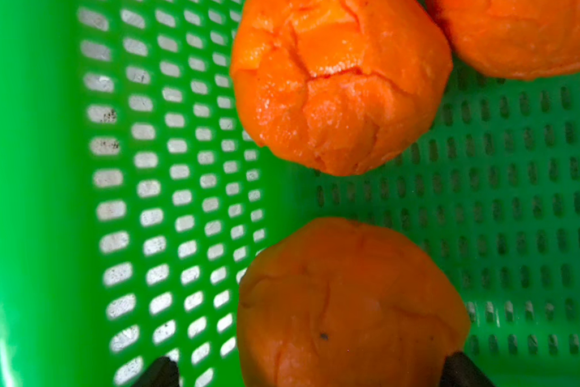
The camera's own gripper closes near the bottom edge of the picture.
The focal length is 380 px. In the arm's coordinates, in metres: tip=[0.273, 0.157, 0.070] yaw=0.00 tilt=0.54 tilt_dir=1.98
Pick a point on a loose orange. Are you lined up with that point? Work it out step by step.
Loose orange: pixel (341, 339)
Going straight down, the gripper lands at: (303, 375)
Gap right in the image ≈ 0.010 m
Gap up in the image ≈ 0.010 m
Image right, in the arm's axes = (cos(yaw), sin(yaw)) = (cos(0.00), sin(0.00)) = (1.000, 0.000)
Image up, in the arm's axes = (-sin(yaw), cos(yaw)) = (0.000, 1.000)
Move = gap right * image right + gap up * image up = 0.010 * (1.000, 0.000) + 0.010 * (0.000, 1.000) = (0.010, 0.010) m
Target = tip + move = (0.273, 0.157) + (0.010, 0.010) = (0.283, 0.167) m
Distance to move = sqrt(0.010^2 + 0.010^2) = 0.014 m
Lined up (within 0.02 m)? 0.014 < 0.02, so yes
